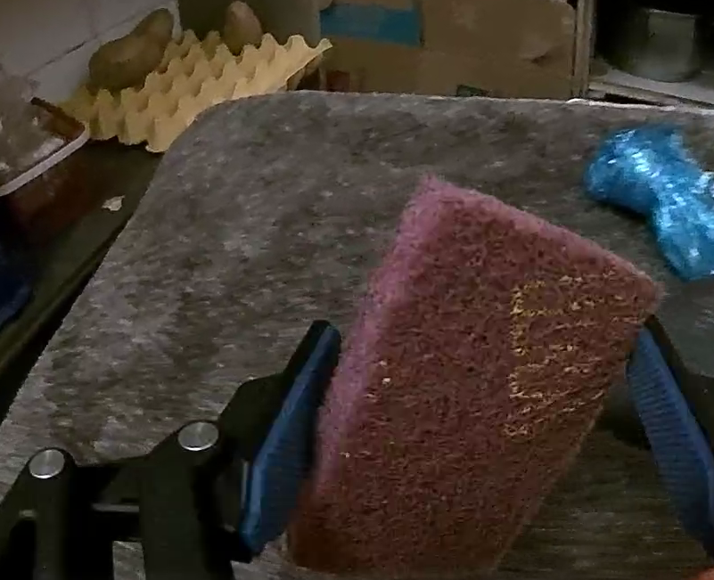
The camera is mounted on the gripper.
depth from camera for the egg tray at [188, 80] 655 millimetres or so.
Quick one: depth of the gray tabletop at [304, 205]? I'd say 324 millimetres.
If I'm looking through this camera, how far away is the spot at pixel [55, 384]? About 247 millimetres.
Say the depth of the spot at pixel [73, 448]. About 220 millimetres.
